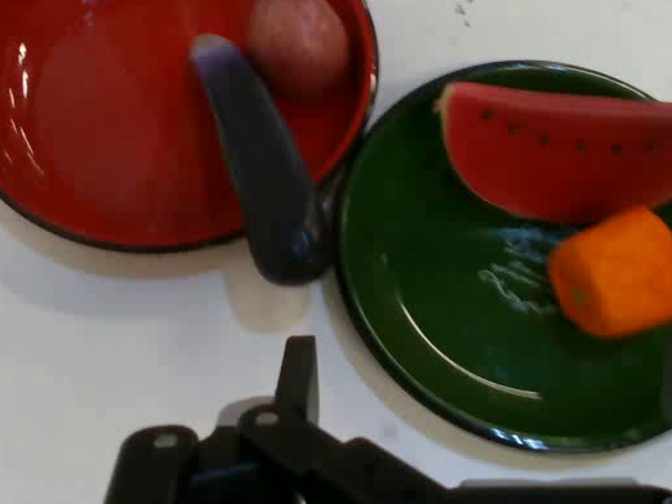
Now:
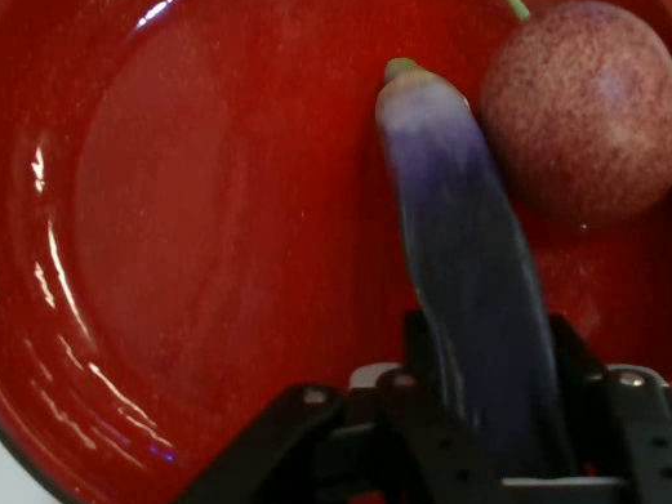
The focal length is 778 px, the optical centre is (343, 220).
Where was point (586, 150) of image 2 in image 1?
[291, 53]
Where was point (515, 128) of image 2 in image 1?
[259, 48]
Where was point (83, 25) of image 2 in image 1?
[39, 11]
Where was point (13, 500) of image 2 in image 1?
[1, 250]
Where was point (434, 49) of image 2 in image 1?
[234, 21]
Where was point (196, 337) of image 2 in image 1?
[102, 166]
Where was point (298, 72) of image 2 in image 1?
[160, 35]
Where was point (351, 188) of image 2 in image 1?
[188, 91]
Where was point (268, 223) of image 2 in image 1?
[142, 110]
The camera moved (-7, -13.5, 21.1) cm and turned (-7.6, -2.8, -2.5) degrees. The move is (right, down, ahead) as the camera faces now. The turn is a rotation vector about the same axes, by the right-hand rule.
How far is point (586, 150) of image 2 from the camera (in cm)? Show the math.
In image 1: (291, 53)
Lens distortion: small
Without the rotation = (291, 53) rotated by (7.6, 2.8, 2.5) degrees = (338, -60)
Disparity in x = 338 - 586 = -248 px
Pixels from centre = 338 - 343 = -5 px
Depth = (focal length * move right - pixels from centre * move ahead) / disparity = (778 * (-7) - (-5) * 21.1) / (-248) = (-5446 - (-105.5)) / (-248) = -5340.5 / (-248) = 21.5 cm
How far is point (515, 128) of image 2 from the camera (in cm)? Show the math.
In image 1: (259, 48)
Lens distortion: small
Without the rotation = (259, 48) rotated by (7.6, 2.8, 2.5) degrees = (305, -66)
Disparity in x = 305 - 515 = -210 px
Pixels from centre = 305 - 343 = -38 px
Depth = (focal length * move right - pixels from centre * move ahead) / disparity = (778 * (-7) - (-38) * 21.1) / (-210) = (-5446 - (-801.8)) / (-210) = -4644.2 / (-210) = 22.1 cm
